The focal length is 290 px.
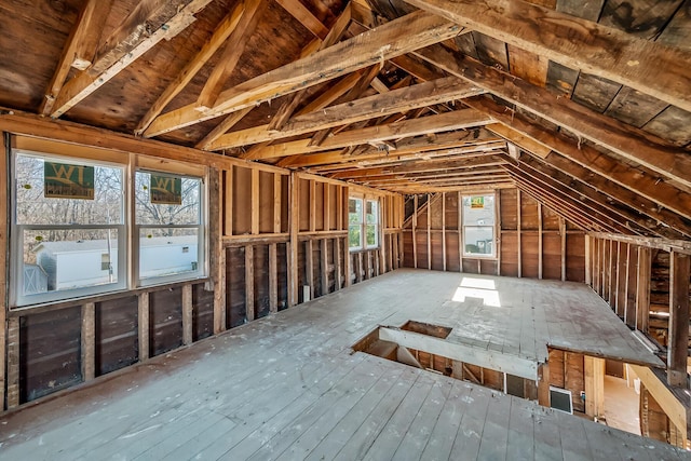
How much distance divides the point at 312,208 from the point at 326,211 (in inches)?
17.8

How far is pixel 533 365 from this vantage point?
2863mm

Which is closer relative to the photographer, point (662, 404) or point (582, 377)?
point (662, 404)

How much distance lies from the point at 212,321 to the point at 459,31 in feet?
12.8

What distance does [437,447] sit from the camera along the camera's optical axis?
185cm

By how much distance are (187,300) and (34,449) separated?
1.73 meters

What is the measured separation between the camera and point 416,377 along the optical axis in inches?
105

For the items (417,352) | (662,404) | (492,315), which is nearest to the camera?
(662,404)

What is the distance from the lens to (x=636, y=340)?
345 centimetres

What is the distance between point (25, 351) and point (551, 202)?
24.9 feet

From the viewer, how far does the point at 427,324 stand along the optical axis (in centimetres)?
395

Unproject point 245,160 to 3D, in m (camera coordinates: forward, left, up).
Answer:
(4.15, 1.43, 1.00)

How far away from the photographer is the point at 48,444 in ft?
6.15

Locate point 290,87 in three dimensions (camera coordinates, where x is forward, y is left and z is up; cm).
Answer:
(191, 36, 94)

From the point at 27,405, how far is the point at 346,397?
99.8 inches

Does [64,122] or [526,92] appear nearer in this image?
[526,92]

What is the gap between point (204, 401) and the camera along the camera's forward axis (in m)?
2.31

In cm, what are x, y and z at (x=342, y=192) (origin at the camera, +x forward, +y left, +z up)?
(648, 6, 84)

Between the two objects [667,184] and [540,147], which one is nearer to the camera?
[667,184]

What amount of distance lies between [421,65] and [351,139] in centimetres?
105

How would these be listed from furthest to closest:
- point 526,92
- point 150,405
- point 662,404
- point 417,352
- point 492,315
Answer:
point 417,352 → point 492,315 → point 662,404 → point 150,405 → point 526,92

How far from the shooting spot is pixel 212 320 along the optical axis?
374 cm

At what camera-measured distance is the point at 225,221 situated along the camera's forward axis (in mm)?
3961
